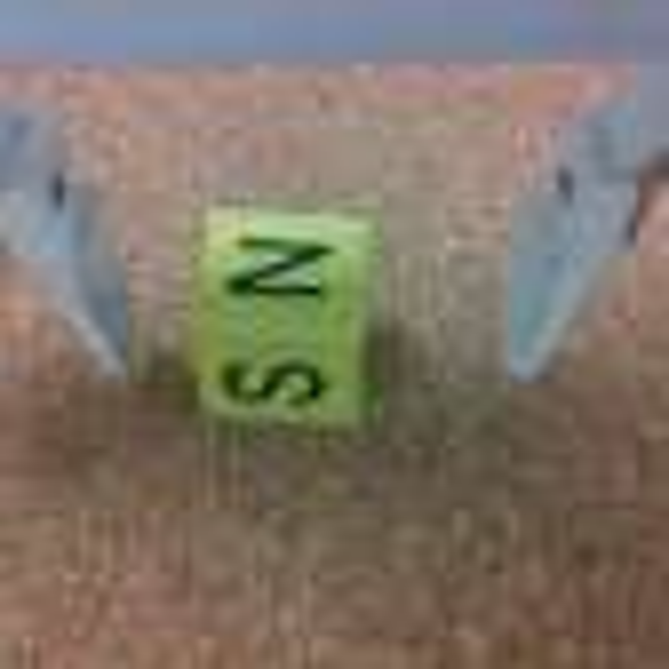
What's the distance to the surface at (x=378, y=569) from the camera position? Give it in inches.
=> Approximately 6.8 inches
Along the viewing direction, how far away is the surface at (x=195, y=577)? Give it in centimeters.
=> Approximately 17.0 centimeters
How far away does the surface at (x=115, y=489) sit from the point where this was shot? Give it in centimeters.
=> Approximately 18.2 centimeters
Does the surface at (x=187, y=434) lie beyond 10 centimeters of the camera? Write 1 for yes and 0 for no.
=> 1
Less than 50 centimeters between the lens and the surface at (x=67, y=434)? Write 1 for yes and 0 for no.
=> 1
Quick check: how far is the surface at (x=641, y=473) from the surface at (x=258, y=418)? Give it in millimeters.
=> Approximately 86 millimeters
